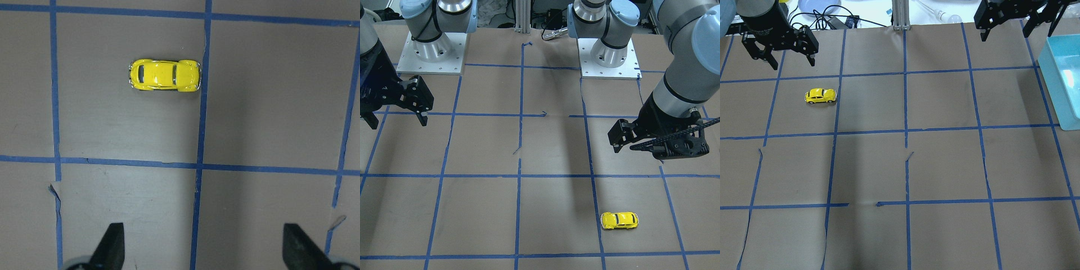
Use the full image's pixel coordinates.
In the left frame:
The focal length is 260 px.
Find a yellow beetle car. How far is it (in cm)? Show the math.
Position in the image: (164, 74)
Edge pixels: (129, 75), (200, 76)
Apparent size = sqrt((200 - 129)^2 + (76 - 75)^2) = 71 px
True size ≈ 11.0 cm
Depth = focal length * true size / apparent size = 260 * 11.0 / 71 = 40.3 cm
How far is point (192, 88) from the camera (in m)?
0.399
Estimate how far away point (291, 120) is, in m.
0.431
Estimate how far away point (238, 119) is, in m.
0.431
